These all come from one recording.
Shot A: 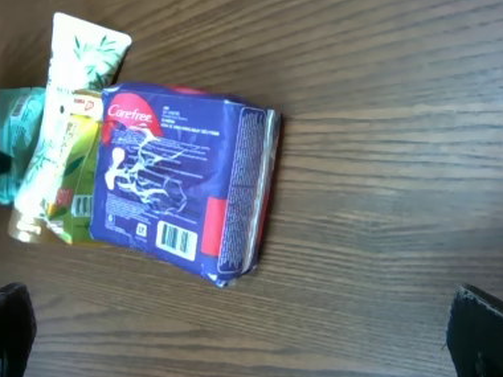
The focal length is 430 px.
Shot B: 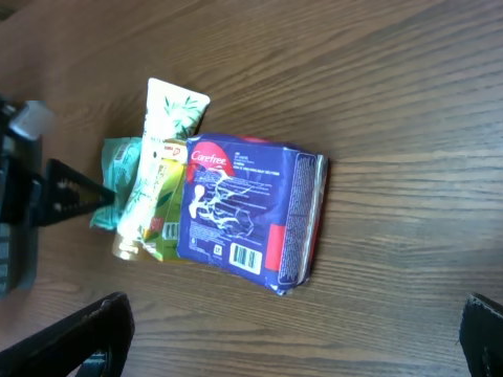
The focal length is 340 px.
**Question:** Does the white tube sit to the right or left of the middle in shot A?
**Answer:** left

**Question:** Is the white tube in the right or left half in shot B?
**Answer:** left

